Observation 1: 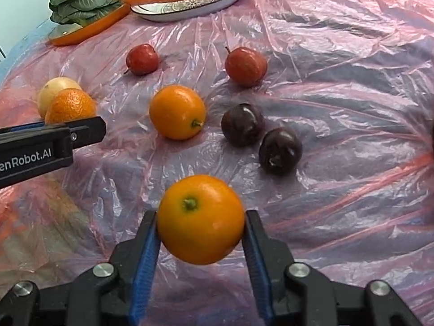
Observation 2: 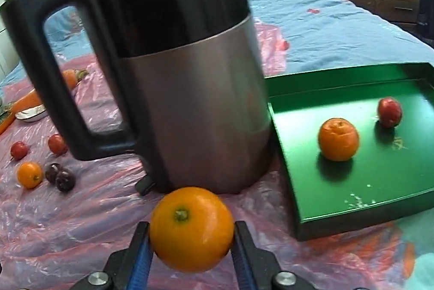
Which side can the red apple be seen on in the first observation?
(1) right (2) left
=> (2) left
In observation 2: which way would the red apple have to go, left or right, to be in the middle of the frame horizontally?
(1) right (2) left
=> (2) left
